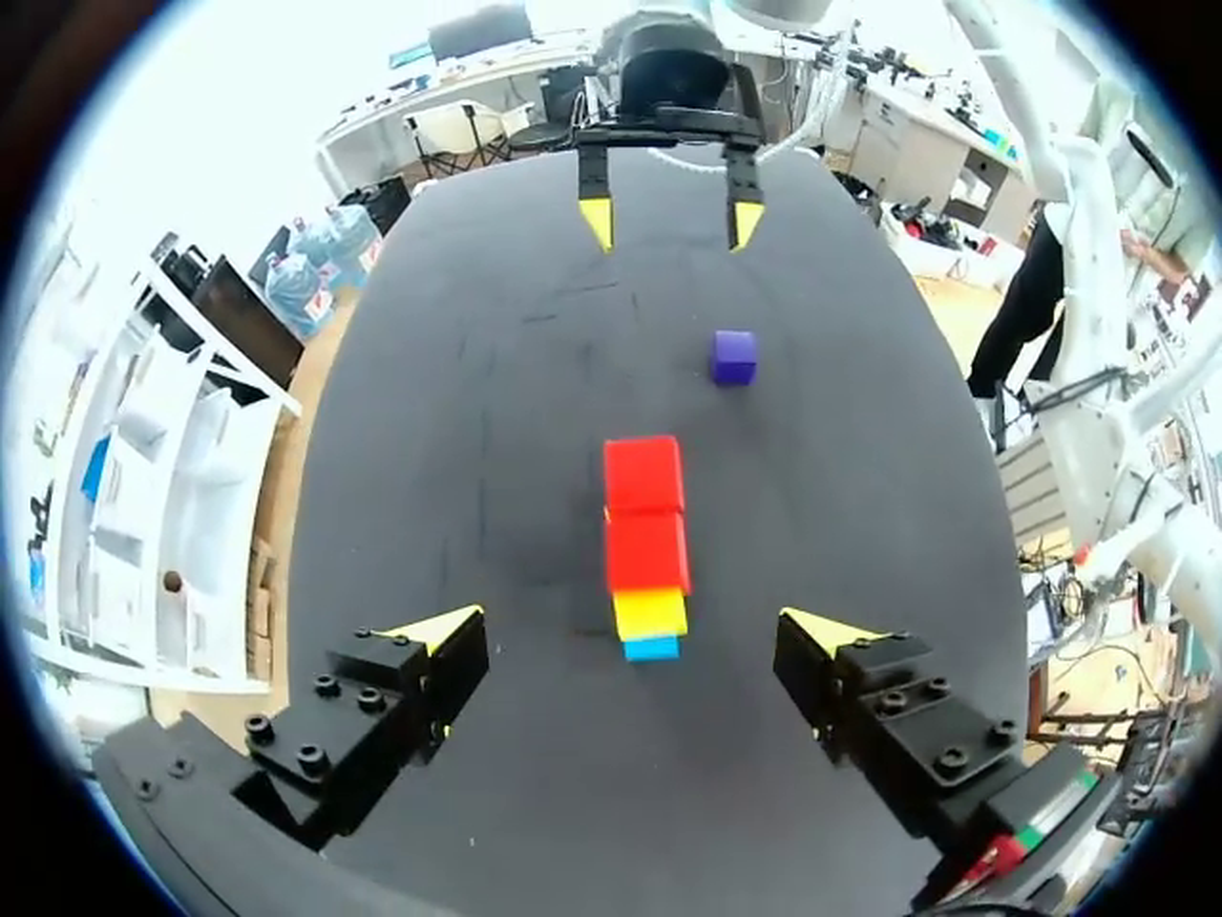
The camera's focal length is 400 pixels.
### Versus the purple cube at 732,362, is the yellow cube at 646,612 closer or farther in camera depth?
closer

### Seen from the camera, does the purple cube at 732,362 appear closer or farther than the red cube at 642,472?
farther

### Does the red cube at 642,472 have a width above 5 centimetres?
no

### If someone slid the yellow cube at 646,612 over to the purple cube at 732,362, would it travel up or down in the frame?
up

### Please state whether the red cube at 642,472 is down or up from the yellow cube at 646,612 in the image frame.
up

